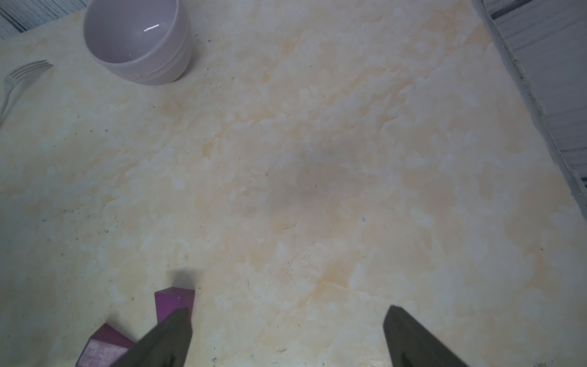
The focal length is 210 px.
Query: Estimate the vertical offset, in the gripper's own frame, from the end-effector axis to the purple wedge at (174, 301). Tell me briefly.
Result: It's 9.2 cm down.
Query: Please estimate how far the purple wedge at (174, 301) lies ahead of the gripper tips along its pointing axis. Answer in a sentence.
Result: Counting only the direction the gripper points, the purple wedge at (174, 301) is ahead of the jaw tips by 7.5 cm.
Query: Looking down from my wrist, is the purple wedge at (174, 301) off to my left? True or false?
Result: True
